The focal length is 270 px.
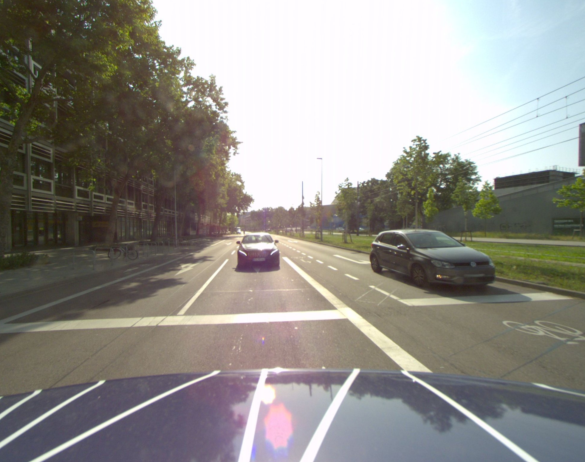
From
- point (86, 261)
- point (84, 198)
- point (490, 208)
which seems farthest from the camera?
point (490, 208)

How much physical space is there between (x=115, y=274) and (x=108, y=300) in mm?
5138

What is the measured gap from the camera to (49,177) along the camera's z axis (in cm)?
2037

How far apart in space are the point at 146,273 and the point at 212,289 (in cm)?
508

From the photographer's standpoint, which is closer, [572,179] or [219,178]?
[219,178]

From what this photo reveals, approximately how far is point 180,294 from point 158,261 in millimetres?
9578

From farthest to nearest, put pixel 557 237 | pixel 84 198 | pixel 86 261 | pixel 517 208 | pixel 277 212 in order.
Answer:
pixel 277 212
pixel 517 208
pixel 557 237
pixel 84 198
pixel 86 261

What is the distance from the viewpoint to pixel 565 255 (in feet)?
47.4

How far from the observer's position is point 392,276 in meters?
9.42

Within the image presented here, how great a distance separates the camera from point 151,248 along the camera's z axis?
80.0ft

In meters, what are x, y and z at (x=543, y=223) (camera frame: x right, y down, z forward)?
(32.79, -0.90, 39.83)

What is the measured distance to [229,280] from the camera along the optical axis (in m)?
9.16

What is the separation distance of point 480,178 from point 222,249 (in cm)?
7116

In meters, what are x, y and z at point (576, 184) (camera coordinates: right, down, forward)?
(28.79, -4.78, 31.19)

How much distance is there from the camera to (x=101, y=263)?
1334 cm

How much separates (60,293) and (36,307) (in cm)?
165

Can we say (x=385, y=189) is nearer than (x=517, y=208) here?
No

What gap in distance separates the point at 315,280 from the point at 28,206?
20.8m

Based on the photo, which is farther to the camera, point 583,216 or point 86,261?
point 583,216

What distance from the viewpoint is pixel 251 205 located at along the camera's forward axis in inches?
2824

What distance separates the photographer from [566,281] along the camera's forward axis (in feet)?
24.6

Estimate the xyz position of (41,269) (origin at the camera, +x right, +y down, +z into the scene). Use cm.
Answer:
(-1140, 174, 1111)

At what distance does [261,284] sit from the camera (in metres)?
8.46
